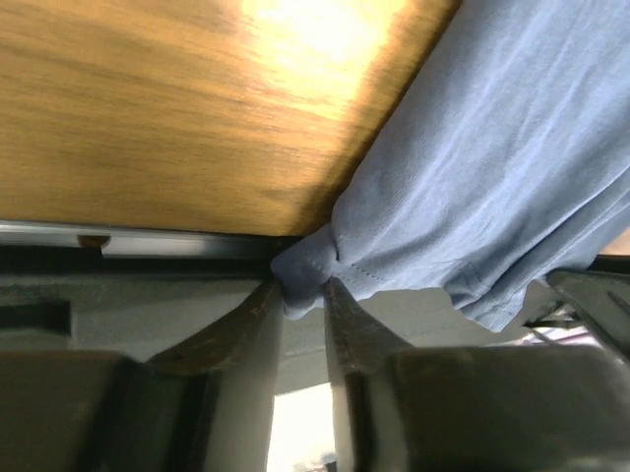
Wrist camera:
Tell me how far into the scene pixel column 92, row 224 sits, measured from the camera. Give it in mm. No need to be exact. Use a full sentence.
From the lens, pixel column 92, row 224 is about 94 millimetres away.
Which lies at a shorter distance from the camera: pixel column 542, row 196 or pixel column 263, row 183? Use a full sentence.
The nearer to the camera, of pixel column 542, row 196 and pixel column 263, row 183, is pixel column 263, row 183.
dist pixel column 359, row 50 to pixel column 542, row 196 (mm)? No need to be exact. Use a full sentence.
The distance from pixel column 359, row 50 to pixel column 542, row 196 is 114 millimetres.
Say how far pixel column 263, row 183 is from pixel column 417, row 337. Give it in mm. No need to be exact. Use a full sentence.
Pixel column 263, row 183 and pixel column 417, row 337 are 208 millimetres apart.
How far is pixel column 402, row 317 from where the picture was taken (mm)? No need to be exact. Use a full sentence.
In camera coordinates, pixel column 402, row 317 has a depth of 229 millimetres.
please estimate depth for pixel column 417, row 337
Give it in mm. No need to be exact. Use a full sentence.
From the look of it, pixel column 417, row 337 is 273 millimetres from the camera.
What's the range from the camera to pixel column 359, row 50 (mm)? No need to be exact. Use a full sentence.
Measured from the camera, pixel column 359, row 50 is 83 millimetres away.
